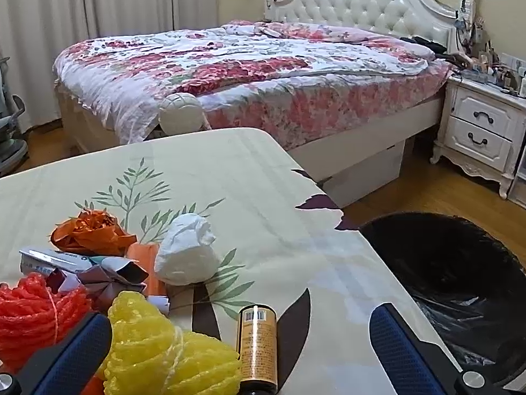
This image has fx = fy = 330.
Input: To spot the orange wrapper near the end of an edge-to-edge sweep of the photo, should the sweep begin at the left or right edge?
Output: Right
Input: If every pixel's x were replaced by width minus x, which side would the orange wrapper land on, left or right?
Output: Right
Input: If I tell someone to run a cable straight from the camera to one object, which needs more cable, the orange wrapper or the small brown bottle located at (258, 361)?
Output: The orange wrapper
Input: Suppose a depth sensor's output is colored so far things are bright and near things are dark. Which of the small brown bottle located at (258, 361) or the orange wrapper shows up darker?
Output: The small brown bottle
